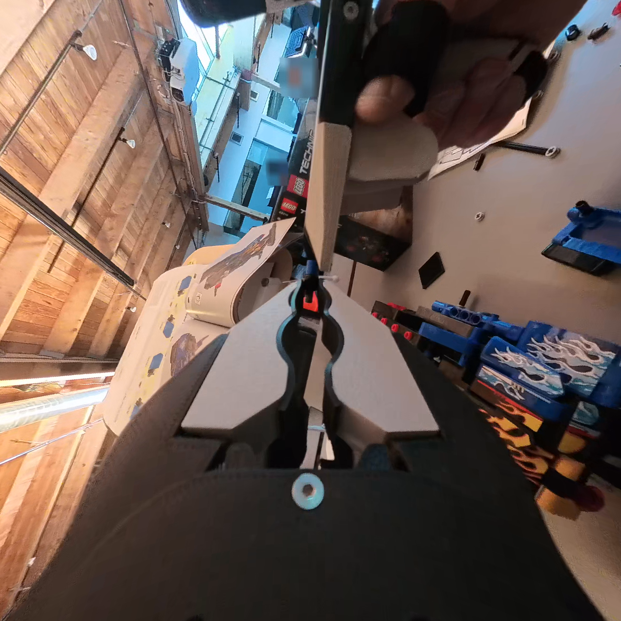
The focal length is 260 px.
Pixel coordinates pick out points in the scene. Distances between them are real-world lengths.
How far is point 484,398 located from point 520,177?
20.7 centimetres

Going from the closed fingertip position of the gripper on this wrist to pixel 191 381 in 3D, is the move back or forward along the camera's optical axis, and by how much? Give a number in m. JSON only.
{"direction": "back", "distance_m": 0.076}

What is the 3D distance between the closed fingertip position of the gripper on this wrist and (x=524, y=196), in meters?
0.205

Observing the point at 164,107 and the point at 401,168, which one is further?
the point at 164,107

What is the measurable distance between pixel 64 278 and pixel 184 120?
3322mm

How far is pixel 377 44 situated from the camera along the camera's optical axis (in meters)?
0.104

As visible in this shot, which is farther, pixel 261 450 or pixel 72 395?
pixel 72 395

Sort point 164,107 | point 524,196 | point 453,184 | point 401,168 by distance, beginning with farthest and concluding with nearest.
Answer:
1. point 164,107
2. point 453,184
3. point 524,196
4. point 401,168

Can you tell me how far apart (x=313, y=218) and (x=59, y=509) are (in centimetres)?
774.5

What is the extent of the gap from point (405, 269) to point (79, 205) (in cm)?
471.8

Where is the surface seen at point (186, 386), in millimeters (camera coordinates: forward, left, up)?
(75, 36, -22)

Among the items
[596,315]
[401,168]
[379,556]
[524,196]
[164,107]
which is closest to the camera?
[379,556]

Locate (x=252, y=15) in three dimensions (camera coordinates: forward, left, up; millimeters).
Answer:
(154, 34, 174)

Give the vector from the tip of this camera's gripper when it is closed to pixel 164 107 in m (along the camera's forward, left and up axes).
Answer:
(4.267, 2.471, 3.421)

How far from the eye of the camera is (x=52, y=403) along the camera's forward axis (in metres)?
2.956

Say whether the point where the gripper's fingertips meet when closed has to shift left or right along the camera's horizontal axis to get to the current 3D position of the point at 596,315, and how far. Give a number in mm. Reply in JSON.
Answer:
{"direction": "right", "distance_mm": 165}

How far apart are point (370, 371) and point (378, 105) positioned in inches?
4.20

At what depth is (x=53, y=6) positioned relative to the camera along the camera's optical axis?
2.484 m

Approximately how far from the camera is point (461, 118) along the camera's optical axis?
136 millimetres

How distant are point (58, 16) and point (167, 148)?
2435 millimetres

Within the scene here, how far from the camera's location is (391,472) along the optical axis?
0.052 meters

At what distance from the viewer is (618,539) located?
0.391ft

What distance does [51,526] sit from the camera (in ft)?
15.837

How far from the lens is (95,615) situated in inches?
1.43

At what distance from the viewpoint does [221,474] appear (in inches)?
2.02

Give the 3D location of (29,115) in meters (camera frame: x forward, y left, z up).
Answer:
(2.578, 2.776, 1.928)
